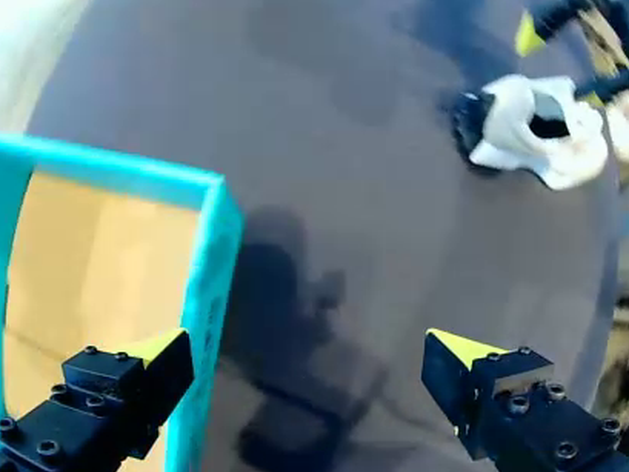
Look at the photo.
<question>What is the depth value of pixel (159, 312)?
A) 16.4 centimeters
B) 29.9 centimeters
C) 9.0 centimeters
D) 54.4 centimeters</question>
<answer>B) 29.9 centimeters</answer>
<question>Distance from pixel (40, 282) to pixel (159, 312)?
A) 64.0 centimeters
B) 32.3 centimeters
C) 16.3 centimeters</question>
<answer>C) 16.3 centimeters</answer>
<question>Find the depth of pixel (589, 202).
A) 15.4 centimeters
B) 40.0 centimeters
C) 24.8 centimeters</question>
<answer>B) 40.0 centimeters</answer>
<question>From this vantage point, how far off is pixel (535, 2)?
A) 44.7 centimeters
B) 80.0 centimeters</question>
<answer>A) 44.7 centimeters</answer>
<question>Depth estimate for pixel (402, 388), please.
A) 33.0 centimeters
B) 67.5 centimeters</question>
<answer>A) 33.0 centimeters</answer>
<question>Hey, which is nearer the camera, pixel (40, 282) or pixel (97, 365)?
A) pixel (40, 282)
B) pixel (97, 365)</question>
<answer>B) pixel (97, 365)</answer>
<question>Could you work out the distance between pixel (402, 388) and pixel (97, 365)?
A) 33.3 centimeters
B) 55.7 centimeters</question>
<answer>A) 33.3 centimeters</answer>
<question>How far is pixel (589, 202) to pixel (535, 2)?
A) 78.8 centimeters
B) 45.6 centimeters</question>
<answer>B) 45.6 centimeters</answer>
